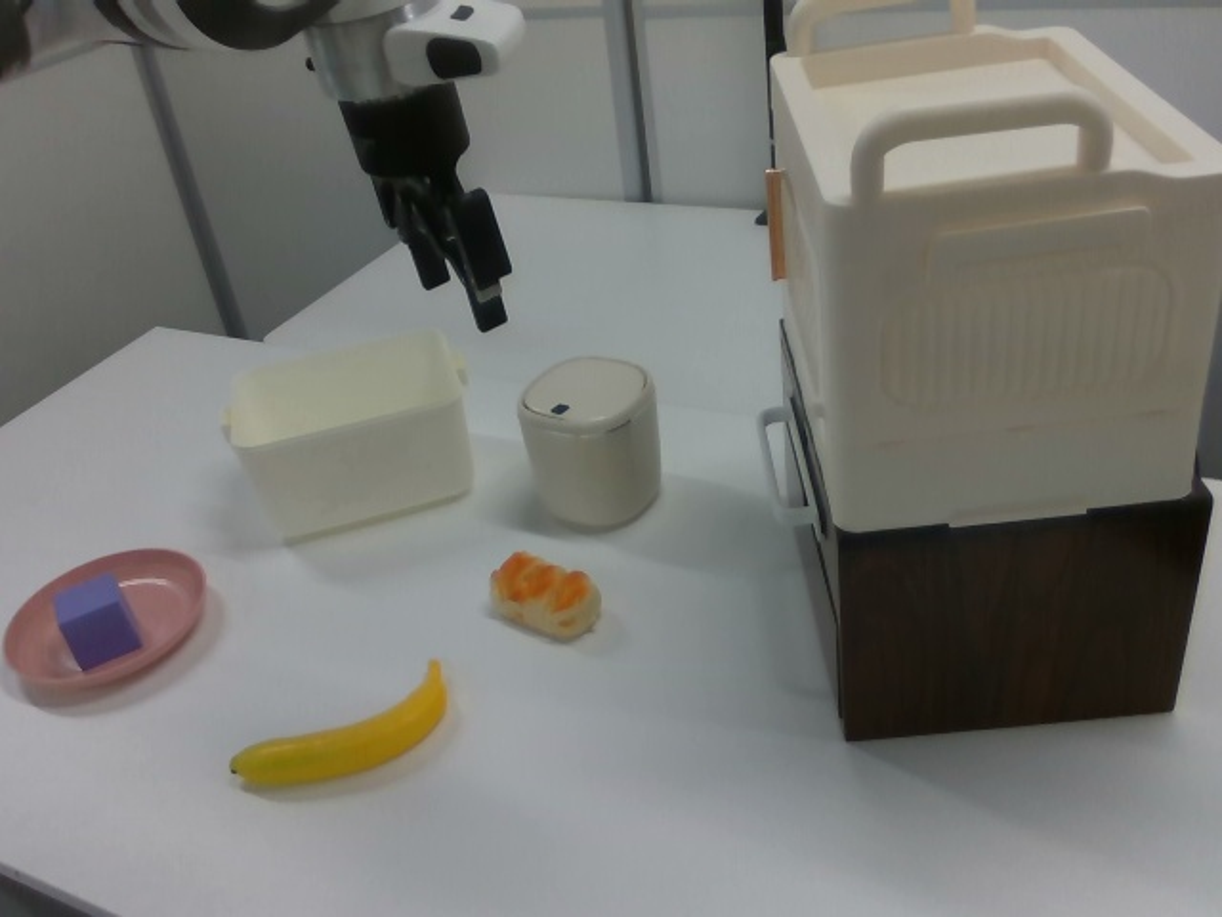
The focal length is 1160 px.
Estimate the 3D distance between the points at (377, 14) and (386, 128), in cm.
7.1
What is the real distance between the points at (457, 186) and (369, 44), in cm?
10.5
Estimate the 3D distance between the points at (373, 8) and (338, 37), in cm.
2.7
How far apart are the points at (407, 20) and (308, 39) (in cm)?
6.4
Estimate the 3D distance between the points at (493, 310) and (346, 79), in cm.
17.4
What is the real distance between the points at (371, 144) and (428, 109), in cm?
4.3
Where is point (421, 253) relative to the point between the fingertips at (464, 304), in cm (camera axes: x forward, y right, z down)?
1.3, -3.4, -3.9
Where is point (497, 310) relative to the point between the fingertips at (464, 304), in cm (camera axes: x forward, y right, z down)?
-4.7, 2.8, 1.0
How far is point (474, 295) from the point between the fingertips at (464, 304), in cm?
5.8
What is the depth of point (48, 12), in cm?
64.1
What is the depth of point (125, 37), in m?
0.669
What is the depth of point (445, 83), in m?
0.738
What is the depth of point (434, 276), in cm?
86.4
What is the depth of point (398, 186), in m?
0.797
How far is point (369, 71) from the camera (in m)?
0.692
